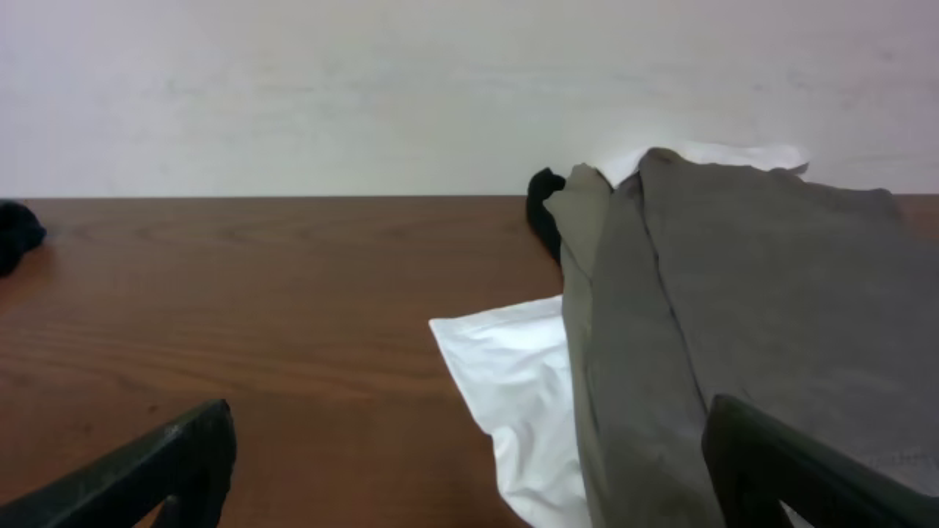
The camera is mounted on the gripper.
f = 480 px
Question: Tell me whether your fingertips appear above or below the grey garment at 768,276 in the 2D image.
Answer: The fingertips appear below the grey garment at 768,276 in the 2D image.

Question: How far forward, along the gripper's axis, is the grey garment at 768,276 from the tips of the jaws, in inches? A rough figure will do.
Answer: Approximately 10 in.

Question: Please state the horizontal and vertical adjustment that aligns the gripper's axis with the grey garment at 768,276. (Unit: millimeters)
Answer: Move 231 mm to the right and 90 mm down.

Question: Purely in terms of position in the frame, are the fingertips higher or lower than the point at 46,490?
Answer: The fingertips are higher in the frame.

